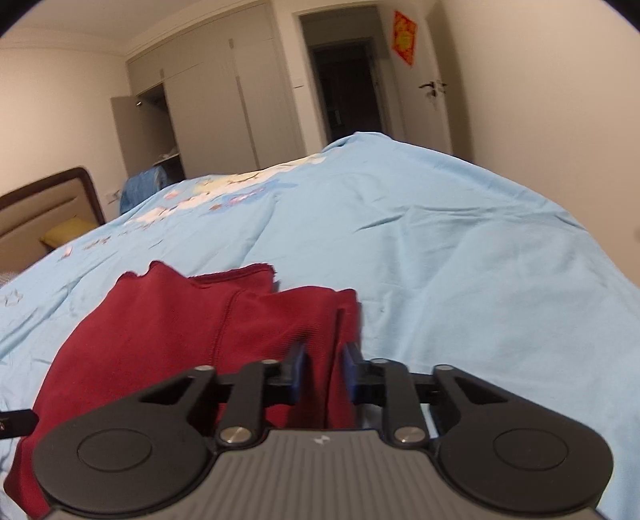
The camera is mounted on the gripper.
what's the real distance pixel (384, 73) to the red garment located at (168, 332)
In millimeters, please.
4207 mm
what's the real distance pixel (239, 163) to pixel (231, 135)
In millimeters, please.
310 mm
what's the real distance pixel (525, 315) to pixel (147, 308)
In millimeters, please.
288 mm
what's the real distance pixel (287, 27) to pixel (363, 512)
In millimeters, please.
3164 mm
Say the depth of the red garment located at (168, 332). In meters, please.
0.193 m
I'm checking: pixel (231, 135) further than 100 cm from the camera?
yes
